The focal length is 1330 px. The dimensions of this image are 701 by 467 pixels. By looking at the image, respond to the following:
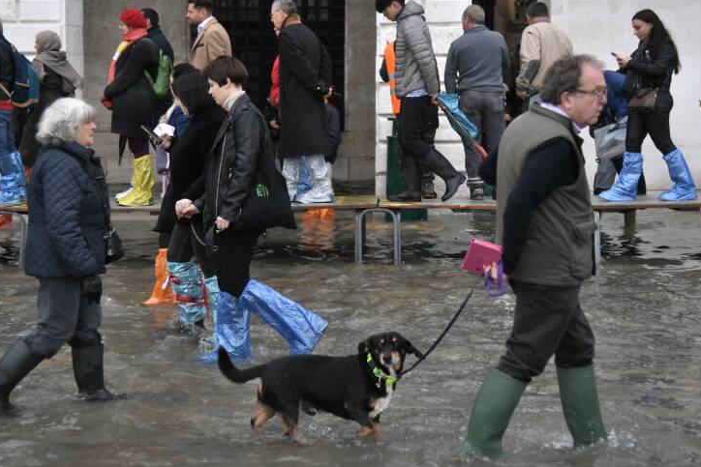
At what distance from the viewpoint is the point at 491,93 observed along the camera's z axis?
1242cm

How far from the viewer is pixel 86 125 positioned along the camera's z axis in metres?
6.89

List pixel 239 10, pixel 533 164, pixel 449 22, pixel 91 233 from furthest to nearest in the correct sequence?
pixel 239 10 → pixel 449 22 → pixel 91 233 → pixel 533 164

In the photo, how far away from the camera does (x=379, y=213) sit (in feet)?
50.6

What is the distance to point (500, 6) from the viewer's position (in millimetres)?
20949

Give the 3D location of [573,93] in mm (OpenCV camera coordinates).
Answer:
(972, -611, 5779)

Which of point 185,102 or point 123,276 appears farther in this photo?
point 123,276

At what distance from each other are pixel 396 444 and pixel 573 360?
3.07 feet

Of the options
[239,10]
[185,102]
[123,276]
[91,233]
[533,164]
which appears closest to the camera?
[533,164]

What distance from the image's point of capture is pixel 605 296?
10056mm

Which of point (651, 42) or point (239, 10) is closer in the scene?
point (651, 42)

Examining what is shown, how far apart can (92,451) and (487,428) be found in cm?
184

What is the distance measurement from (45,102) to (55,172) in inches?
236

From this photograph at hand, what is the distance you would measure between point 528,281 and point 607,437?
1.01m

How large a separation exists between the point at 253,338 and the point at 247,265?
3.73 feet

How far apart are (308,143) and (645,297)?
344 centimetres

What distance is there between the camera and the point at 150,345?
8511mm

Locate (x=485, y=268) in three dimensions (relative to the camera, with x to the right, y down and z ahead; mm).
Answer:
(607, 157, 5975)

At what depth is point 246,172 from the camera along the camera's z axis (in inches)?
297

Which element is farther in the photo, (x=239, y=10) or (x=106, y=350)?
(x=239, y=10)

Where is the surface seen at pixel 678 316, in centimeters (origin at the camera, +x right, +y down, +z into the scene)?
(228, 58, 928)

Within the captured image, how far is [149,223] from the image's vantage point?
1471 cm

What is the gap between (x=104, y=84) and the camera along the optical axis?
18728mm
